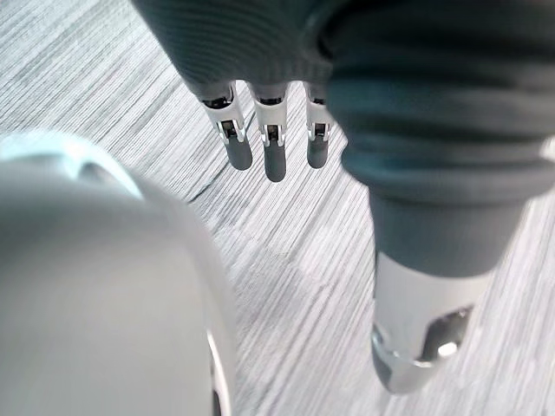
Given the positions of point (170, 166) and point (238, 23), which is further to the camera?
point (170, 166)

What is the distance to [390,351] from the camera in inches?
3.57

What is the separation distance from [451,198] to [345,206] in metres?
0.61

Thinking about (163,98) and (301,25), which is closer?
(301,25)

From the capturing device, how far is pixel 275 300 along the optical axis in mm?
547

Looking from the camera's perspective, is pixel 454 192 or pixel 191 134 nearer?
pixel 454 192

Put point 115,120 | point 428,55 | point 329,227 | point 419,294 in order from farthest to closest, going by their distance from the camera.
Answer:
point 329,227 > point 115,120 > point 419,294 > point 428,55

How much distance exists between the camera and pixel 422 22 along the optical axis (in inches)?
1.59

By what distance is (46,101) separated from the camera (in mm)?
439

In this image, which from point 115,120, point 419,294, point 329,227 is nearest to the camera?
point 419,294

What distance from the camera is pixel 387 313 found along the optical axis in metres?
0.07

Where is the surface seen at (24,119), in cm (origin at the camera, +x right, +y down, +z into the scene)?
(-42.5, -15.7, 42.5)

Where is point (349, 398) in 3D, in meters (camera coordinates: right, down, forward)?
(0.146, 0.410, 0.589)

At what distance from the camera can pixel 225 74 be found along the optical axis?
66mm

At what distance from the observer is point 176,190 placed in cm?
49.9

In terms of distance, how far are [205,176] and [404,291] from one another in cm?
50.4

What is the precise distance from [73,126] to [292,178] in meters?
0.41

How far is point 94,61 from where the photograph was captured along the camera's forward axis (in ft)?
1.55

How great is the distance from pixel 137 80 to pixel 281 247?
42.7 centimetres

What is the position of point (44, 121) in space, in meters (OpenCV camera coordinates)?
(-0.400, -0.156, 0.436)

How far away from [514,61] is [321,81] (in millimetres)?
32

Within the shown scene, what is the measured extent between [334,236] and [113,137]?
1.597 ft

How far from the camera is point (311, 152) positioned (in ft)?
0.54
